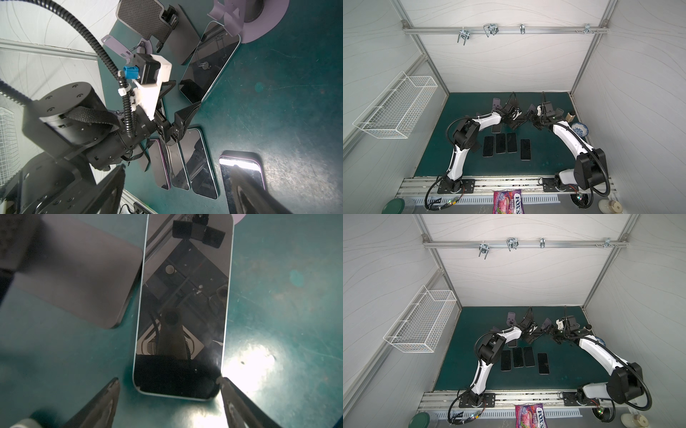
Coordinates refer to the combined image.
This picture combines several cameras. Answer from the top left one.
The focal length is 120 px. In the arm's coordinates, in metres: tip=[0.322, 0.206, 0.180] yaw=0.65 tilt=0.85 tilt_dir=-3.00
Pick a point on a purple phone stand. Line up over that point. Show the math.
Purple phone stand: at (263, 24)
Going straight down, the gripper lands at: (242, 126)
Offset right in the picture ≈ 0.025 m
Offset up in the picture ≈ 0.150 m
Picture right, in the arm's axes = (cos(yaw), sin(yaw)) = (cos(0.65), sin(0.65)) = (0.796, 0.605)
Picture up, in the arm's axes = (-sin(yaw), cos(yaw)) = (-0.605, 0.796)
Move = offset right · picture right + offset up · picture up = 0.025 · (0.796, 0.605) + 0.150 · (-0.605, 0.796) = (-0.071, 0.135) m
Target = tip + move = (0.322, 0.206) + (-0.071, 0.135) = (0.251, 0.341) m
Length of the move = √((-0.071)² + 0.135²) = 0.153 m
Lined up already (within 0.02 m)? 0.153 ≥ 0.02, so no
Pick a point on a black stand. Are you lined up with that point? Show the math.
Black stand: at (141, 18)
Going straight down, the gripper lands at: (242, 126)
Offset right in the picture ≈ -0.139 m
Offset up in the picture ≈ 0.180 m
Picture right, in the arm's axes = (cos(yaw), sin(yaw)) = (cos(0.65), sin(0.65)) = (0.796, 0.605)
Picture up, in the arm's axes = (-sin(yaw), cos(yaw)) = (-0.605, 0.796)
Move = offset right · picture right + offset up · picture up = -0.139 · (0.796, 0.605) + 0.180 · (-0.605, 0.796) = (-0.220, 0.059) m
Target = tip + move = (0.322, 0.206) + (-0.220, 0.059) = (0.102, 0.265) m
Length of the move = √((-0.220)² + 0.059²) = 0.228 m
Lined up (within 0.02 m)? 0.228 ≥ 0.02, so no
